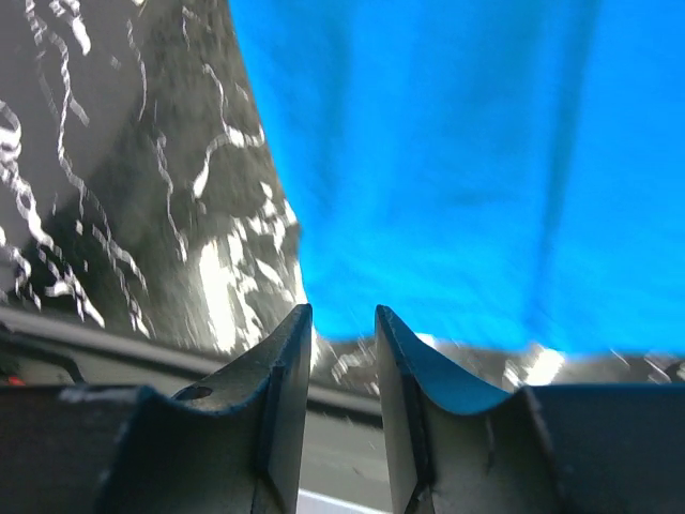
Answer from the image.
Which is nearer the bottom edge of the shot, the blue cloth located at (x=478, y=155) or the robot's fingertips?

the robot's fingertips

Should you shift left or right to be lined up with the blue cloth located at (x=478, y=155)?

right

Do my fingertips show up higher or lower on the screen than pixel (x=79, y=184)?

lower

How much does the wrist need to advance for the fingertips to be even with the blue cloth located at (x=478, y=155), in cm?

4.4 cm

